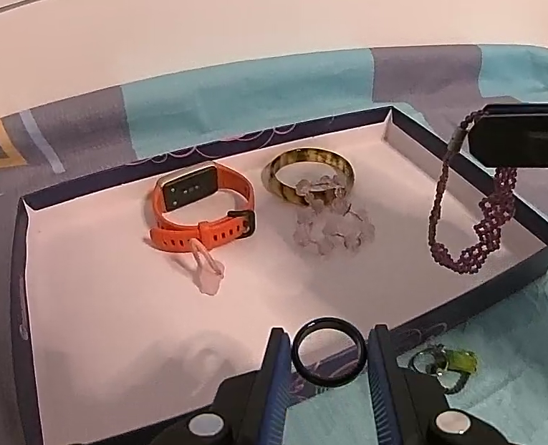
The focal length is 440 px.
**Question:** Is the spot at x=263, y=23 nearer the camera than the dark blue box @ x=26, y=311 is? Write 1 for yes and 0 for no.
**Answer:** 0

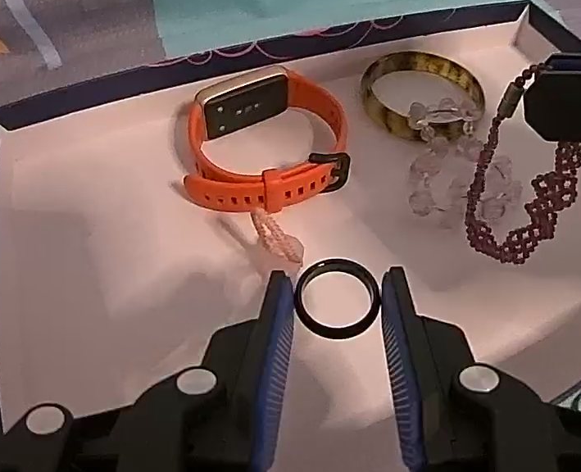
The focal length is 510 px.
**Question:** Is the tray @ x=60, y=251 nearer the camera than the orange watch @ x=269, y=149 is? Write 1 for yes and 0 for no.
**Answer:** 1

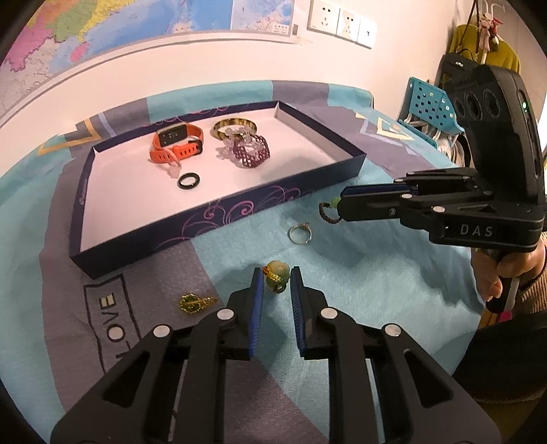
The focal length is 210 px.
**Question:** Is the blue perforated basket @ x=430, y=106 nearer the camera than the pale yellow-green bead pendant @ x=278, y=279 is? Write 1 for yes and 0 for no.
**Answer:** 0

